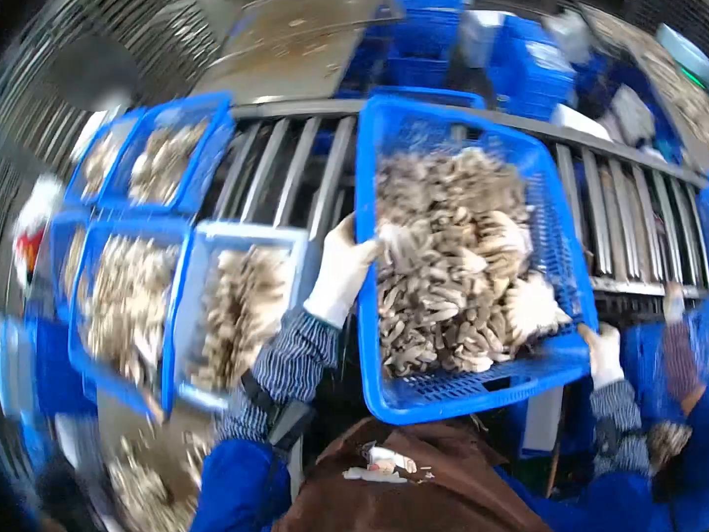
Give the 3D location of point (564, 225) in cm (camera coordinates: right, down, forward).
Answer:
(47.0, -9.3, 56.1)

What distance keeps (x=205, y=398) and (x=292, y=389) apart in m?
0.350

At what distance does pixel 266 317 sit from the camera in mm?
587

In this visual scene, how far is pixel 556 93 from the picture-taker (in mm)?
1205

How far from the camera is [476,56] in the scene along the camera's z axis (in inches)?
70.87

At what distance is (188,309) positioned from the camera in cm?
63.1

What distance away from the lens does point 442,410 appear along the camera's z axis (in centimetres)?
37.7

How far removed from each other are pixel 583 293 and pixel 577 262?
0.233 feet

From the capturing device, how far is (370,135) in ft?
1.645

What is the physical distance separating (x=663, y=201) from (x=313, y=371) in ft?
4.197

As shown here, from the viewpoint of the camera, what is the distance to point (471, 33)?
162.0 cm

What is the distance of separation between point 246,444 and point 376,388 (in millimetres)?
185

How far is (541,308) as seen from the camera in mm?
502

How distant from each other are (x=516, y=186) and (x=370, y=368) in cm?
50.7

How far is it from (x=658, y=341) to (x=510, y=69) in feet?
5.665

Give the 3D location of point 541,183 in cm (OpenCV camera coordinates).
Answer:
(48.1, -21.9, 66.1)

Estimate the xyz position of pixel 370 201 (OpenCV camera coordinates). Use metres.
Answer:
(0.022, -0.098, 0.452)

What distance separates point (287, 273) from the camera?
1.976 feet
